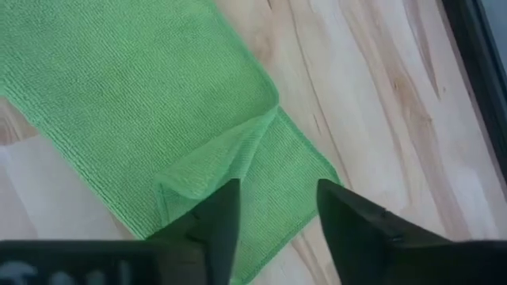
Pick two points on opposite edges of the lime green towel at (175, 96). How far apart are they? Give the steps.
Actual size ≈ 15.5 cm
Edge pixels: (84, 180), (238, 39)
Apparent size = √((238 - 84)² + (180 - 39)²) = 209 px
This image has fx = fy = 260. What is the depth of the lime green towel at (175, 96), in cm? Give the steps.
Distance = focal length × actual size / apparent size = 260 × 15.5 / 209 = 19.3 cm
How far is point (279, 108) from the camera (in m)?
0.21
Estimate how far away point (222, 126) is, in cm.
20.1
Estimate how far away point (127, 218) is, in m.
0.18
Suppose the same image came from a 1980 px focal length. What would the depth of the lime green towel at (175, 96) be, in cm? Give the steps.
Distance = focal length × actual size / apparent size = 1980 × 15.5 / 209 = 146.8 cm
